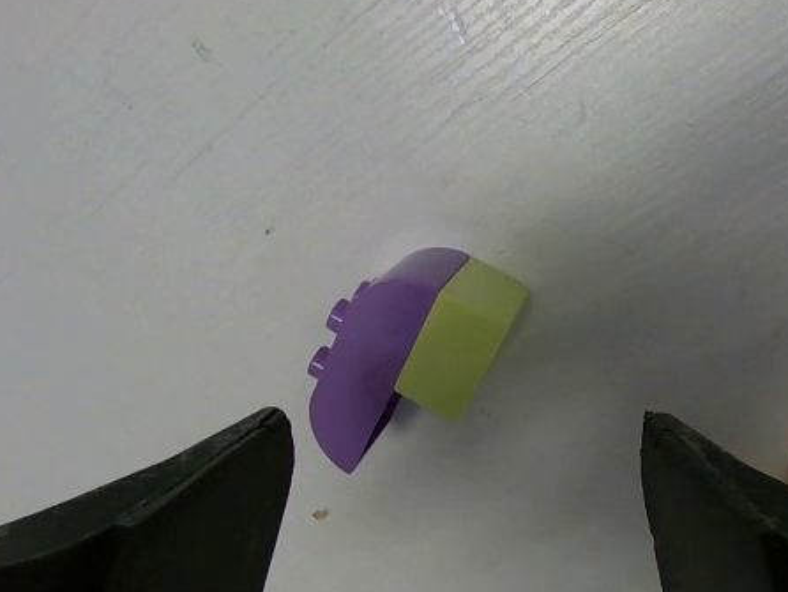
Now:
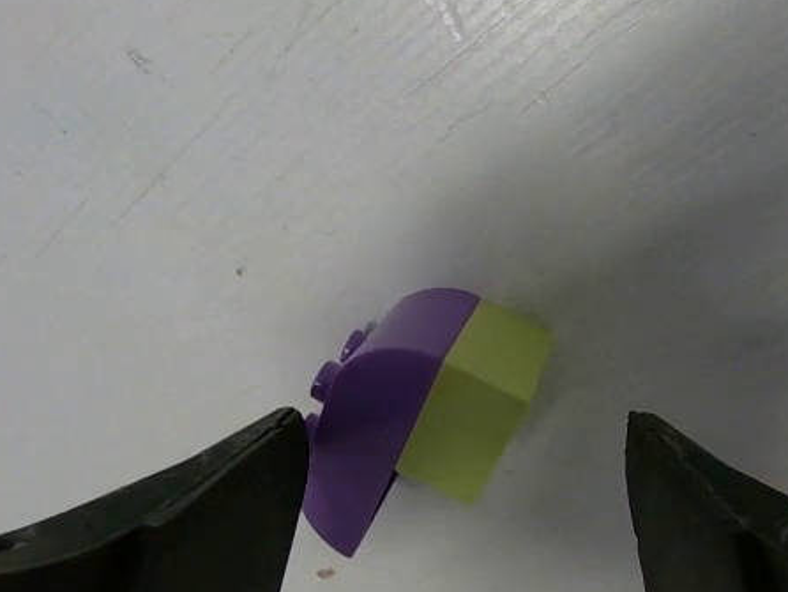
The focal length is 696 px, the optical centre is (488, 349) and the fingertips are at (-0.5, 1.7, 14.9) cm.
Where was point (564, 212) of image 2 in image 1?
[540, 186]
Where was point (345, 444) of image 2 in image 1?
[352, 371]
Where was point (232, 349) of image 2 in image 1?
[255, 301]
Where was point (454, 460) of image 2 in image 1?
[443, 382]
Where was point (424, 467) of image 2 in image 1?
[417, 389]
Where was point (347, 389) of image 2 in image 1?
[355, 325]
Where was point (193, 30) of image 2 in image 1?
[248, 28]
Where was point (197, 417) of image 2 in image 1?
[217, 365]
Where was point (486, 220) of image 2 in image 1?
[478, 190]
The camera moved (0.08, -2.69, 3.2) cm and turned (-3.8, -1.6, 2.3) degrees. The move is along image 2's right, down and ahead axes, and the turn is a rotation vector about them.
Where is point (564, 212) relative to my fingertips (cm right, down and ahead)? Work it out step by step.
Match in image 1: (540, 186)
Lens distortion: small
Corrected for the turn = (540, 186) rotated by (3.8, 1.6, -2.3) degrees = (553, 134)
Parallax in y = 134 − 212 = -78 px
Pixels from centre = 134 − 349 = -215 px
Depth = (focal length × move down − pixels from centre × move ahead) ÷ parallax = (696 × (-2.69) − (-215) × 3.2) ÷ (-78) = (-1872.24 − (-688)) ÷ (-78) = -1184.24 ÷ (-78) = 15.2 cm
Right of the camera = (x − centre x) × depth ÷ focal length = (564 − 488) × 15.2 ÷ 696 = 1.7 cm
Down from the camera = (y − centre y) × depth ÷ focal length = (212 − 349) × 15.2 ÷ 696 = -3.0 cm
Offset = (right, down, depth) − fingertips = (1.7, -3.0, 15.2) − (-0.5, 1.7, 14.9) = (2.2, -4.7, 0.3) cm
Between the fingers? no
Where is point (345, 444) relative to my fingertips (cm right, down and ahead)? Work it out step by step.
Match in image 1: (352, 371)
Lens distortion: small
Corrected for the turn = (352, 371) rotated by (3.8, 1.6, -2.3) degrees = (372, 330)
Parallax in y = 330 − 444 = -114 px
Pixels from centre = 330 − 349 = -19 px
Depth = (focal length × move down − pixels from centre × move ahead) ÷ parallax = (696 × (-2.69) − (-19) × 3.2) ÷ (-114) = (-1872.24 − (-60.8)) ÷ (-114) = -1811.44 ÷ (-114) = 15.9 cm
Right of the camera = (x − centre x) × depth ÷ focal length = (345 − 488) × 15.9 ÷ 696 = -3.3 cm
Down from the camera = (y − centre y) × depth ÷ focal length = (444 − 349) × 15.9 ÷ 696 = 2.2 cm
Offset = (right, down, depth) − fingertips = (-3.3, 2.2, 15.9) − (-0.5, 1.7, 14.9) = (-2.8, 0.5, 1.0) cm
Between the fingers? maybe
